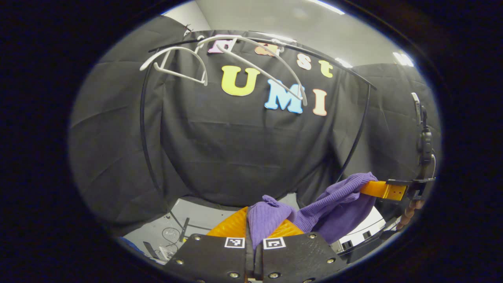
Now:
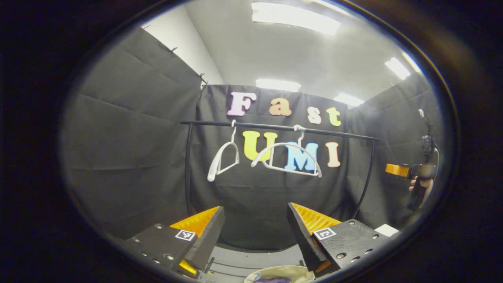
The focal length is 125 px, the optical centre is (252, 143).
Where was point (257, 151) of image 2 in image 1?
[237, 85]
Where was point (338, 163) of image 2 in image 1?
[324, 112]
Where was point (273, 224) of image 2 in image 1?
[249, 171]
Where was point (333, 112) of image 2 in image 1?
[325, 64]
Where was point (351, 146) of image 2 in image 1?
[341, 99]
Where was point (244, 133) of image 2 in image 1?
[224, 67]
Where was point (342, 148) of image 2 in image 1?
[330, 98]
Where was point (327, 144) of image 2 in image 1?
[314, 90]
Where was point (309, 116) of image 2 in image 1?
[298, 61]
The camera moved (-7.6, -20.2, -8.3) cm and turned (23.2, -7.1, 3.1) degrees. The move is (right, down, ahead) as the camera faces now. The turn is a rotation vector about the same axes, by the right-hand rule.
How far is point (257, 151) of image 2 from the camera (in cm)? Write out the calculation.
Same point in image 1: (237, 85)
Lens distortion: too large to triangulate
Estimated depth ≈ 117.2 cm
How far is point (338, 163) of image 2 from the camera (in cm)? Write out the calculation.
Same point in image 1: (324, 112)
Lens distortion: too large to triangulate
Estimated depth ≈ 111.8 cm
